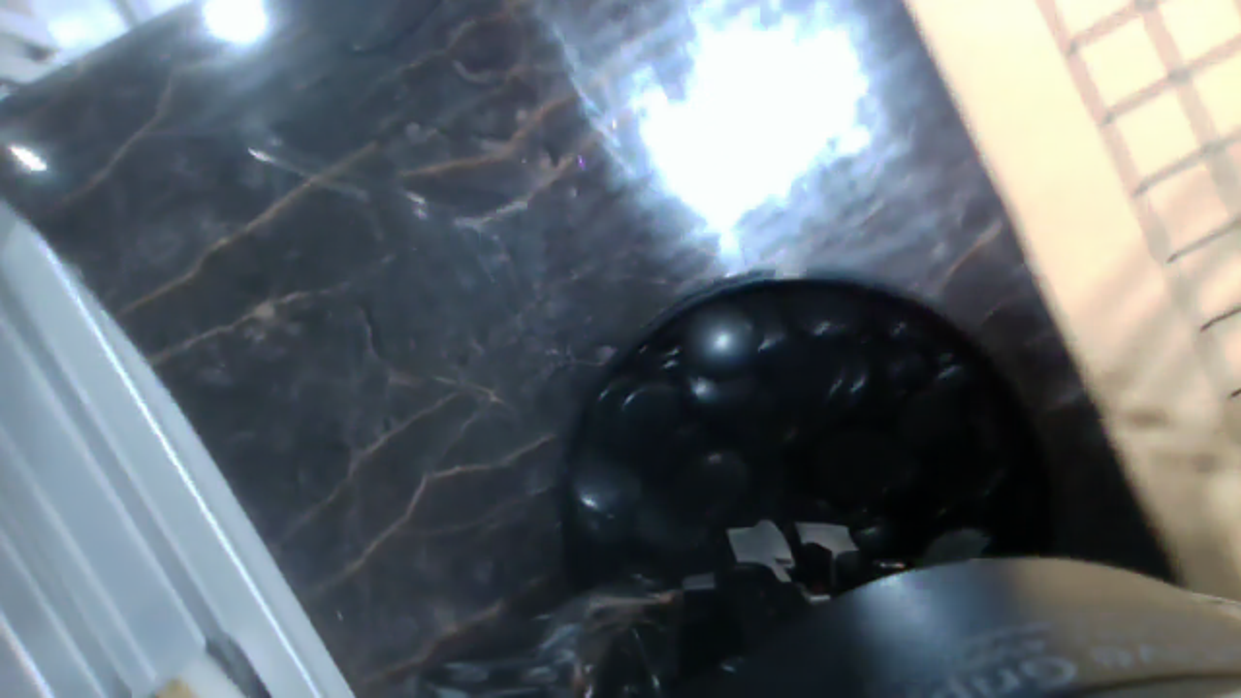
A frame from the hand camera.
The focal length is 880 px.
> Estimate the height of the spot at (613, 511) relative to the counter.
Roughly 5.0cm.
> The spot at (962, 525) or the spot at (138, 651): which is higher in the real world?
The spot at (962, 525).
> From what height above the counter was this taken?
Roughly 27.4cm.
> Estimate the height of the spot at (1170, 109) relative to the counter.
Roughly 0.0cm.
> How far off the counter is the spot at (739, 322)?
Roughly 4.3cm.
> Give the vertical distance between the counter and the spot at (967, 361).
Roughly 4.8cm.
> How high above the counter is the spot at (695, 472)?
Roughly 4.6cm.
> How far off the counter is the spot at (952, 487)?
Roughly 4.2cm.
